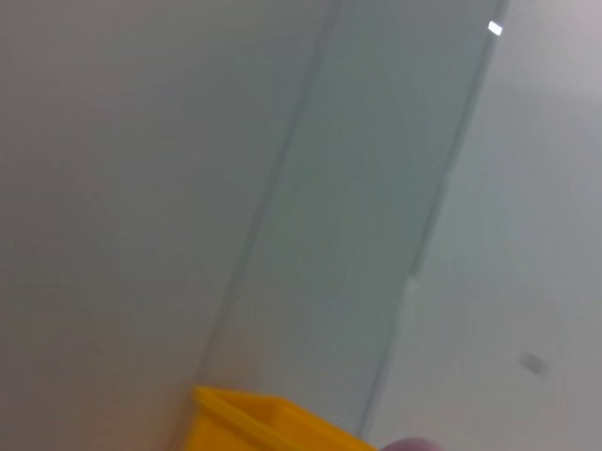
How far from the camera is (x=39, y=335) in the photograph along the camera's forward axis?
407mm

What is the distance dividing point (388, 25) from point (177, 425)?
500mm

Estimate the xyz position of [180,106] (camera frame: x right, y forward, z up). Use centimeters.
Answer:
(-9.2, 46.0, 9.7)

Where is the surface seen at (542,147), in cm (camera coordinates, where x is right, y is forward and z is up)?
(38.5, 90.0, 12.6)

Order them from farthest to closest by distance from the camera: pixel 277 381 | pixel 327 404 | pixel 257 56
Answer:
pixel 327 404, pixel 277 381, pixel 257 56

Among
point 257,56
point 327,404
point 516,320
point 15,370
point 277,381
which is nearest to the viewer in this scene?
point 15,370

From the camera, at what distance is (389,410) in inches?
34.64

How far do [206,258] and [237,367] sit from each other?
0.13 meters

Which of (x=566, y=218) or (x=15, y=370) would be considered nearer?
(x=15, y=370)

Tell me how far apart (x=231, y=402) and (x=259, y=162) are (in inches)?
8.96

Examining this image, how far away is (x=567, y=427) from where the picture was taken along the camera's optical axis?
2.487 ft

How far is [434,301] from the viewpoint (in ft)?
2.95

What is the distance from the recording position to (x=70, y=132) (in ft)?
1.30

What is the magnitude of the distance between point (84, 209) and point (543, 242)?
67.7 cm

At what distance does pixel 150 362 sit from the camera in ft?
1.60

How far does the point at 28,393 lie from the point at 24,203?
5.39 inches

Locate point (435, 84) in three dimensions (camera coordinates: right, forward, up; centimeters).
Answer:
(19.7, 81.2, 20.3)

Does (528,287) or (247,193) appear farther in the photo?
(528,287)

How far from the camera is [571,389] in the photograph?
77.0cm

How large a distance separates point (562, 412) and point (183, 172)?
1.995 ft

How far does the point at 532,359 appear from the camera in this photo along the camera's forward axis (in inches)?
31.69

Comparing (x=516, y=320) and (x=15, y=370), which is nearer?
(x=15, y=370)

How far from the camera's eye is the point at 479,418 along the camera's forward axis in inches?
32.07
